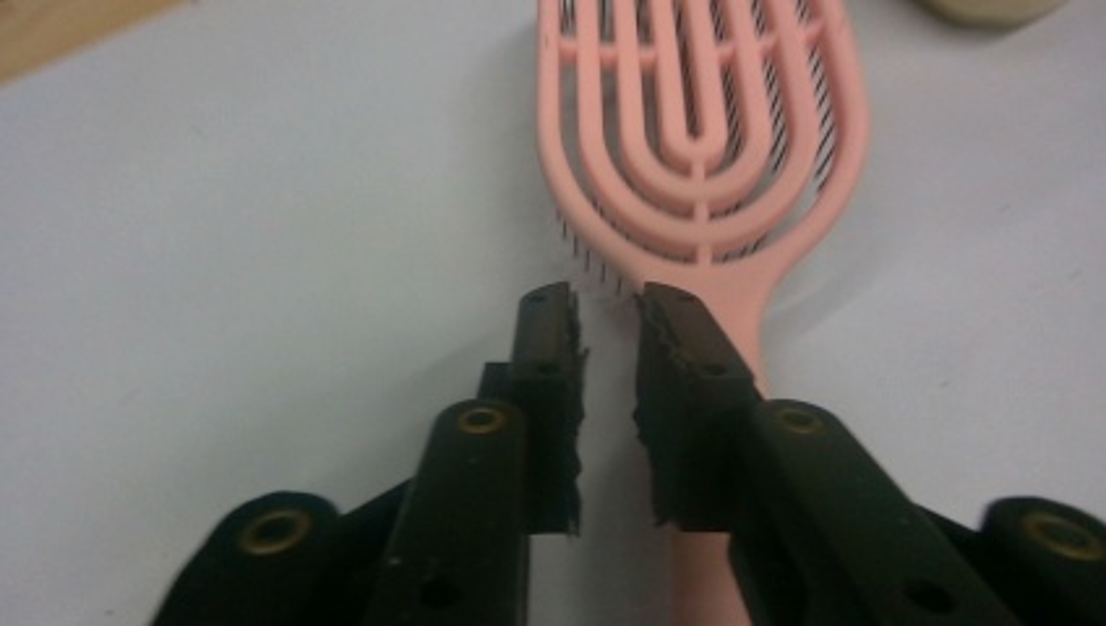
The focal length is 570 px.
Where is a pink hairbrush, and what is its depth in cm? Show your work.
Location: (705, 108)
Edge pixels: (554, 195), (849, 195)
Apparent size = 849 - 554 = 295 px
Real size: about 6.3 cm
Depth = focal length * real size / apparent size = 570 * 6.3 / 295 = 12.2 cm
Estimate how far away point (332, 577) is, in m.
0.057
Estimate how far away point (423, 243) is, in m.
0.162
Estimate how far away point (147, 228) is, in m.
0.176
